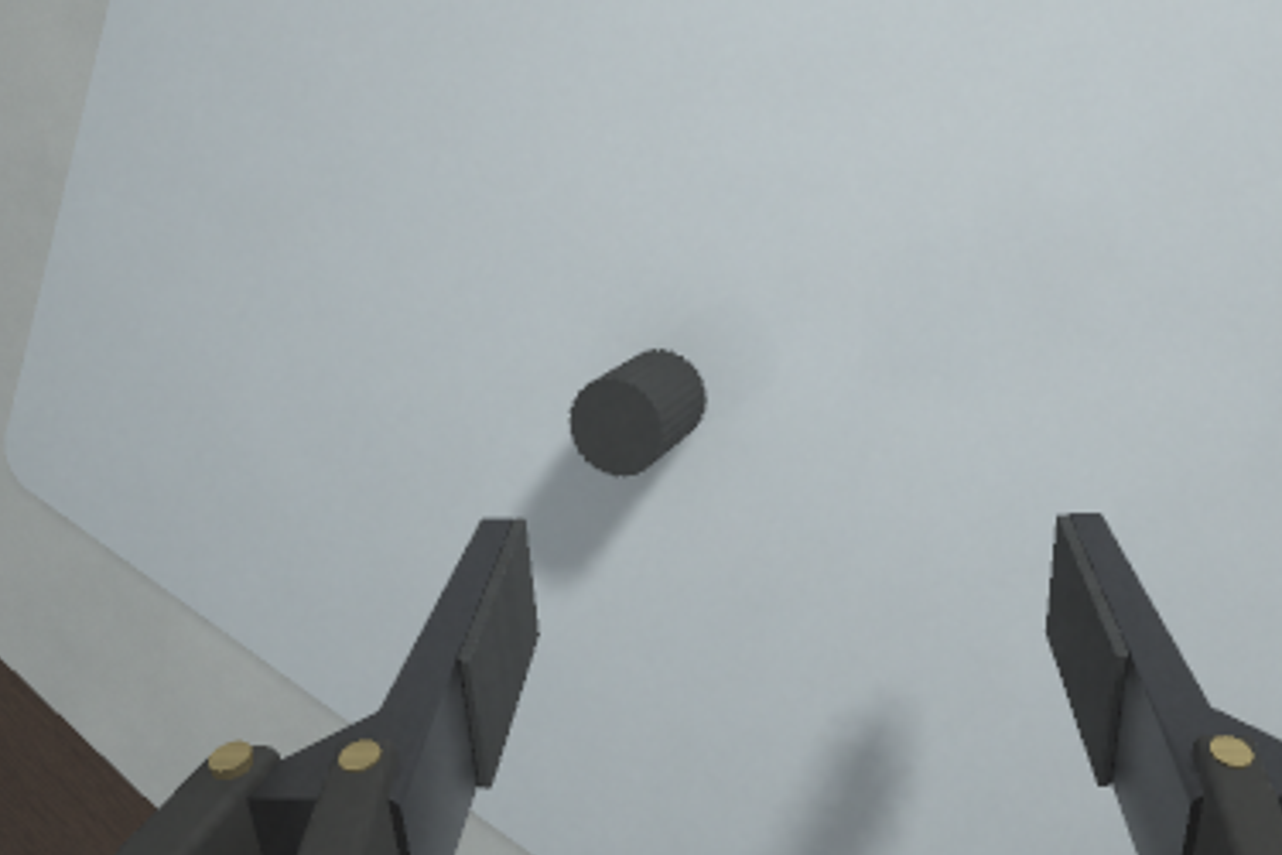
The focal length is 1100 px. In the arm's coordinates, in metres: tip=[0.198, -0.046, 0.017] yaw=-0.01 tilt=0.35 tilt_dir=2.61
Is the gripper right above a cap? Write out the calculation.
Cap: at (637, 412)
Where the gripper would land: (865, 467)
Offset right in the picture ≈ -0.040 m
Offset up in the picture ≈ 0.016 m
Picture right, in the arm's axes = (cos(yaw), sin(yaw)) = (cos(-0.01), sin(-0.01)) = (1.000, -0.010)
Picture up, in the arm's axes = (-sin(yaw), cos(yaw)) = (0.010, 1.000)
Move = offset right × picture right + offset up × picture up = -0.040 × (1.000, -0.010) + 0.016 × (0.010, 1.000) = (-0.040, 0.016) m
New position = tip + move = (0.198, -0.046) + (-0.040, 0.016) = (0.158, -0.030) m
Distance to move = √((-0.040)² + 0.016²) = 0.043 m
Lined up (within 0.02 m)? 0.043 ≥ 0.02, so no
